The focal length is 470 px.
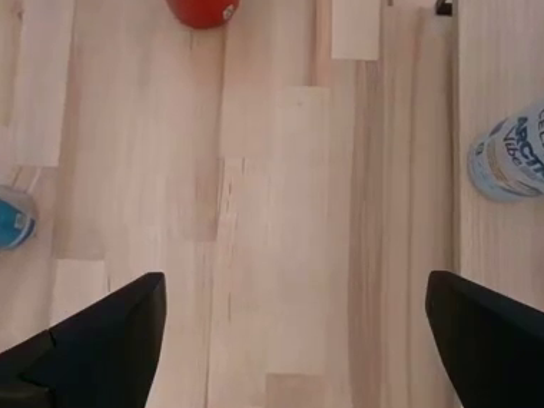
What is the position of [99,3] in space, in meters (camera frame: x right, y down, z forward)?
(-0.155, -0.180, 0.411)

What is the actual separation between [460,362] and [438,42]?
1.245 feet

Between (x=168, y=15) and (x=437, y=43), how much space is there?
0.24 meters

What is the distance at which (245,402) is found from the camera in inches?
14.58

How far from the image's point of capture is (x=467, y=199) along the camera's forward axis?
351mm

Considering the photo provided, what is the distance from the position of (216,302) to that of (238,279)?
0.03m

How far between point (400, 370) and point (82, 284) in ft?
0.89

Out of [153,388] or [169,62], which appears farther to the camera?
[169,62]

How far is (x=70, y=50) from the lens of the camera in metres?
0.41

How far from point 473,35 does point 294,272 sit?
9.25 inches

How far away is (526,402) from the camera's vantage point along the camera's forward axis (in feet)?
0.24

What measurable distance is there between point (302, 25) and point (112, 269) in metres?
0.27

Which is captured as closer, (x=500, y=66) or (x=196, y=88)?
(x=500, y=66)

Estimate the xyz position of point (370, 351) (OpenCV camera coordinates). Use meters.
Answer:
(0.080, 0.120, 0.377)

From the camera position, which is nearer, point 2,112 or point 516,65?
point 516,65

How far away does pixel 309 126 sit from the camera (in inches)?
15.74

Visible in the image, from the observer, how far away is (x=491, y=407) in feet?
0.27

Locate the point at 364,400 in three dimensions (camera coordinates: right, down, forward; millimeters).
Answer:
(74, 159, 373)

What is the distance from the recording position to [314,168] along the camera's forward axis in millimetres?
395

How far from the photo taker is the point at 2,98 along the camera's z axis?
398 mm

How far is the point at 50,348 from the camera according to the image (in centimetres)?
6.5
